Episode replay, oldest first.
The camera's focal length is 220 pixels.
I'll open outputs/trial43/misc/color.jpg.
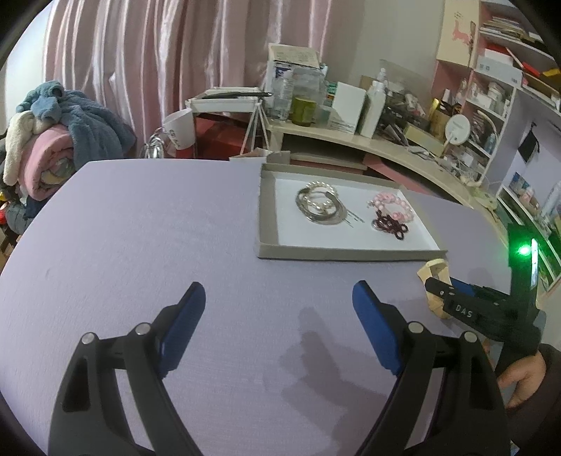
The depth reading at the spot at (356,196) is 380 mm.
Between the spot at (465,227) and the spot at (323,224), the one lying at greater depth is the spot at (465,227).
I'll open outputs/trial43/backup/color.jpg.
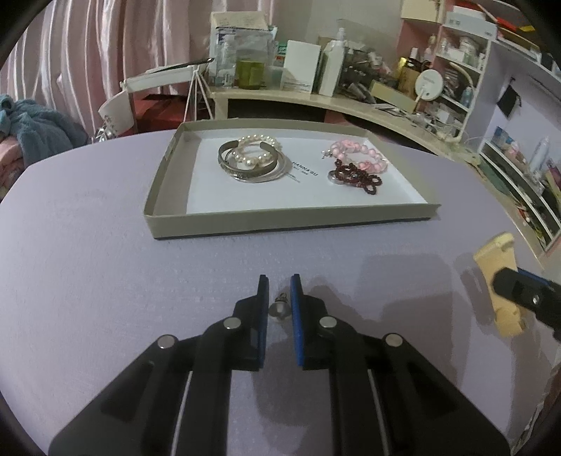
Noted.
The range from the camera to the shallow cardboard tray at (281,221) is 167 mm.
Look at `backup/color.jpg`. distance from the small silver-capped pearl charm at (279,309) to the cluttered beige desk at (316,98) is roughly 680 mm
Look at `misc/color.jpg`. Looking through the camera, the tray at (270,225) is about 290 mm away.
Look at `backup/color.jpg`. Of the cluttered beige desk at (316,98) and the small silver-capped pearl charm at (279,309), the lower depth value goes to the small silver-capped pearl charm.
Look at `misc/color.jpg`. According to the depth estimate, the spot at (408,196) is 383 mm from the camera.
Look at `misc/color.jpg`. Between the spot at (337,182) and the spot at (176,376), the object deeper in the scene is the spot at (337,182).
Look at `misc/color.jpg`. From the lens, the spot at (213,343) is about 170 mm away.
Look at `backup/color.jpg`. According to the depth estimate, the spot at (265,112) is 633 mm from the camera.
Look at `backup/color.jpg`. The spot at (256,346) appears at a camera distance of 71 mm.
